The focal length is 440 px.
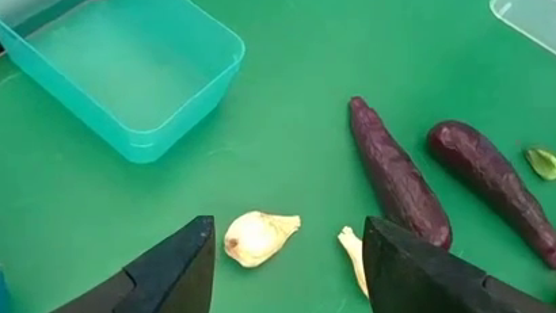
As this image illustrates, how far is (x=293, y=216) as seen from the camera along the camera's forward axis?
0.36 m

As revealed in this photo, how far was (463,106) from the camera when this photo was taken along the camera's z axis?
482 mm

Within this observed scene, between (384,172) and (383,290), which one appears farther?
(384,172)

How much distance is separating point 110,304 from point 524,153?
1.628 ft

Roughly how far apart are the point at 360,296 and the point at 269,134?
0.508ft

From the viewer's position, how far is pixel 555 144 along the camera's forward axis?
0.49 meters

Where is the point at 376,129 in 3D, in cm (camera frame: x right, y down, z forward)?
(8.7, -2.4, 40.4)

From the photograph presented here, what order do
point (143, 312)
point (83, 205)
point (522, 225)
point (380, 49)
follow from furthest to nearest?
point (380, 49)
point (522, 225)
point (83, 205)
point (143, 312)

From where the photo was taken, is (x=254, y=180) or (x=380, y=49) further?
(x=380, y=49)

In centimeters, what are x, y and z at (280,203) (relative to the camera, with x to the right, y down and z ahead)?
(0.1, 3.9, 36.6)

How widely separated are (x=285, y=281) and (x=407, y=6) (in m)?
0.37

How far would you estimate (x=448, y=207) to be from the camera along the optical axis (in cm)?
41.4

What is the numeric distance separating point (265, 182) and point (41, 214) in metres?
0.17

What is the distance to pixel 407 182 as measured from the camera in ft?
1.23

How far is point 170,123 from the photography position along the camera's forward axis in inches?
12.43

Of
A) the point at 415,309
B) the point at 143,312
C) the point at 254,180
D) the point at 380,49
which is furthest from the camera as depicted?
the point at 380,49

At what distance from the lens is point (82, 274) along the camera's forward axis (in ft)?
0.96

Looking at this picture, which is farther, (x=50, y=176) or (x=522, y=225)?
(x=522, y=225)

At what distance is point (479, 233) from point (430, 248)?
1.175 ft

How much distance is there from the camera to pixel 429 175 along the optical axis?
0.42 metres

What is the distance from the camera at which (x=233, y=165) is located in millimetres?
371

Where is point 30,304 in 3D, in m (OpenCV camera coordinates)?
(-0.164, 0.098, 0.275)

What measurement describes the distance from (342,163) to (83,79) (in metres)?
0.24
